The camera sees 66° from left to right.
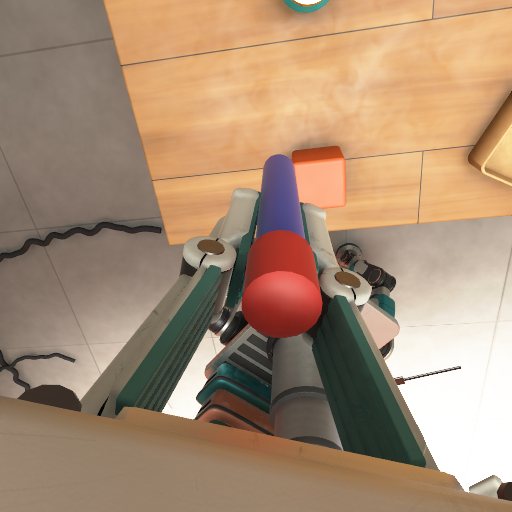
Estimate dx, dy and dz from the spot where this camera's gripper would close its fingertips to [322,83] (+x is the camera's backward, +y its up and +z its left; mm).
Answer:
(-285, 190, -69)

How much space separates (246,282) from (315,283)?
0.062 feet

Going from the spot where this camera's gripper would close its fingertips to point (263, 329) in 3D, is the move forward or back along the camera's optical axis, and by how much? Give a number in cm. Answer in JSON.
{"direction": "back", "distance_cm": 6.2}

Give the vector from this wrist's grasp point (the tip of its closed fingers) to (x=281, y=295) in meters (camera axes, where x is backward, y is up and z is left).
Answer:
(0.068, -0.019, 0.001)

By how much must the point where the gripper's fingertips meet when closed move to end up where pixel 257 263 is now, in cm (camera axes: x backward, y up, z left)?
(6.1, -1.1, 0.7)

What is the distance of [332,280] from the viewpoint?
0.126m

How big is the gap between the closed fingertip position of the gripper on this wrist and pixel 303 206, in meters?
0.020

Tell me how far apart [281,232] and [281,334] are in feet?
0.106

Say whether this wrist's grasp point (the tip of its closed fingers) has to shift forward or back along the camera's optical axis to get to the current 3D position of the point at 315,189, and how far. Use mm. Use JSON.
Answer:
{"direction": "forward", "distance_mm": 286}

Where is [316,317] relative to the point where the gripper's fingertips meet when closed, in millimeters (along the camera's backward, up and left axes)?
(64, -25, -9)

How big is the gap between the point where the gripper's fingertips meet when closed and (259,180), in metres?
0.360

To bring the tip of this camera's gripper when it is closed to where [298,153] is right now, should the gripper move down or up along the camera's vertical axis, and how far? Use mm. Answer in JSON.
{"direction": "up", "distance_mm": 115}

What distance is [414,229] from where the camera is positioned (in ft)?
4.771

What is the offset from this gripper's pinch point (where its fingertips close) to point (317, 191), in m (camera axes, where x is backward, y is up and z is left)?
(-0.287, 0.066, -0.064)

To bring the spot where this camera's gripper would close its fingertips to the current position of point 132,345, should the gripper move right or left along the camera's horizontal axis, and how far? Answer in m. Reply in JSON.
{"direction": "left", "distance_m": 0.036}

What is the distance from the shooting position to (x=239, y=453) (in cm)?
5.1

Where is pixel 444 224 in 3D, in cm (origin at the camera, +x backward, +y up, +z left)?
(-143.6, 11.4, -68.2)

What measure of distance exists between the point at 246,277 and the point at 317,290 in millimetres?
21

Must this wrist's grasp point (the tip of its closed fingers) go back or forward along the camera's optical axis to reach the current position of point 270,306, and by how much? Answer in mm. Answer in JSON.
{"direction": "back", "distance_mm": 66}

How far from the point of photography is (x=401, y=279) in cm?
156.3
